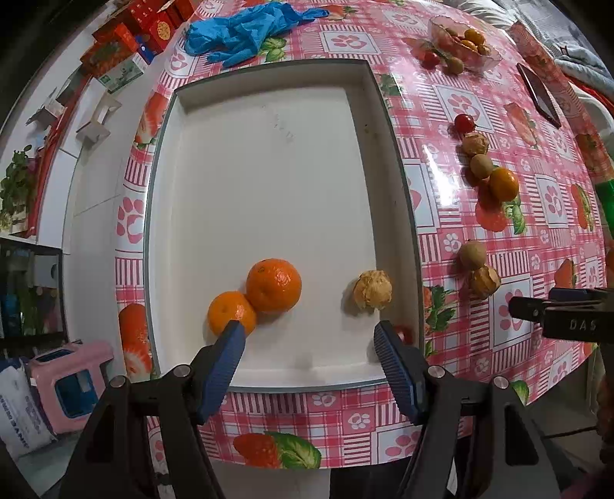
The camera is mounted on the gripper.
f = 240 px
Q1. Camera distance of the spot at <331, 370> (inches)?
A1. 6.9 in

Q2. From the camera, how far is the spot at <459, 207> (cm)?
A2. 18.9 cm

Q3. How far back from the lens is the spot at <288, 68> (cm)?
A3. 18.1 cm

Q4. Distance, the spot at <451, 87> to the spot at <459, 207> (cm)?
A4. 18.2 cm

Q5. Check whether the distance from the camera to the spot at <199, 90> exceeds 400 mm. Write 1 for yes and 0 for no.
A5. 0

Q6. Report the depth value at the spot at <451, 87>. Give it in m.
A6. 0.204 m

